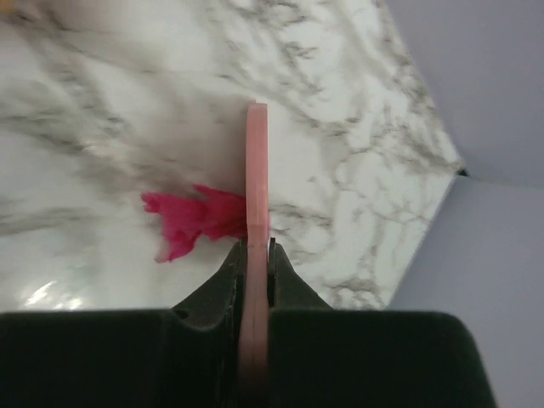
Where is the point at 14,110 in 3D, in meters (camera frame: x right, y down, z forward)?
(-0.130, -0.047, 0.165)

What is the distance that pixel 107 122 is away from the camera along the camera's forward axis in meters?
0.191

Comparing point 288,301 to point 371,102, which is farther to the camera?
point 371,102

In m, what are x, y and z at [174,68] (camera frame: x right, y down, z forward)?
(-0.062, -0.085, 0.205)

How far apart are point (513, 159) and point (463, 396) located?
1.529 ft

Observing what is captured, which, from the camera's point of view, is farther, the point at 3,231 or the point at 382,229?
the point at 382,229

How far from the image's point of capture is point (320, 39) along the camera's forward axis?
0.267 metres

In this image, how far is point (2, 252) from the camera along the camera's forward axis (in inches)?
6.91

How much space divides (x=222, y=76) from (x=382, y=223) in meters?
0.243

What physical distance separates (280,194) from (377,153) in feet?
0.422

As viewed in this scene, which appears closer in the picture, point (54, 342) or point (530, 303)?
point (54, 342)

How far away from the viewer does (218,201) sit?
0.770ft

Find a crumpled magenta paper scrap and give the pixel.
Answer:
(191,221)

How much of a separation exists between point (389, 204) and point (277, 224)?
0.519 ft

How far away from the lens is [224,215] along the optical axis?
0.235 meters

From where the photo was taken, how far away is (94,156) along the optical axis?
0.191 metres

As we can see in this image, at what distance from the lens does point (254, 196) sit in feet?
0.465

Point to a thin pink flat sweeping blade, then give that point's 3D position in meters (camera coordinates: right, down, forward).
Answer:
[256, 170], at (-0.008, -0.015, 0.144)

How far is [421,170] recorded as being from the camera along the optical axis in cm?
40.0
